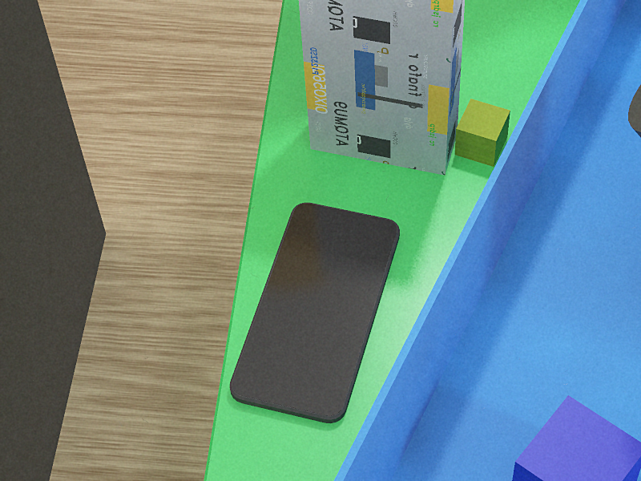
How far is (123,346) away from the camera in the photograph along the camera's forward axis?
1.910 meters

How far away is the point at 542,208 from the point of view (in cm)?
97.6

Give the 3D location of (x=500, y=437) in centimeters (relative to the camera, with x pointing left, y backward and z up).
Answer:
(-11.1, -87.9, -12.1)

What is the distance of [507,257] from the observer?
954 millimetres

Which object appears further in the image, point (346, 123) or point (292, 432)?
point (346, 123)

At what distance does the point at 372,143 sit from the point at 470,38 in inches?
5.45

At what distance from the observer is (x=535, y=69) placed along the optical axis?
1.051 metres

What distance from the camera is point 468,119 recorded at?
0.989m

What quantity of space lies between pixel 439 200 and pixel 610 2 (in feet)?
0.630

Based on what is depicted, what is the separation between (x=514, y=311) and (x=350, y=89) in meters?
0.183

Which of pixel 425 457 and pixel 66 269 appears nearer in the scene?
pixel 425 457

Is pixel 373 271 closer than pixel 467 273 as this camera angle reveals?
No

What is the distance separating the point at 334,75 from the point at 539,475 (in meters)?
0.301

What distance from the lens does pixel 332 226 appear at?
96.8 centimetres

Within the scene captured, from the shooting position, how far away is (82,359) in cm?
190.1

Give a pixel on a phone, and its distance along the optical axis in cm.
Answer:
[316, 313], 93.0 cm

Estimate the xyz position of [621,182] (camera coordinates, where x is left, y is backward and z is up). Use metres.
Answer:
(-0.208, -0.985, 0.040)

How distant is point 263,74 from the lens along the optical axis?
2.172 m
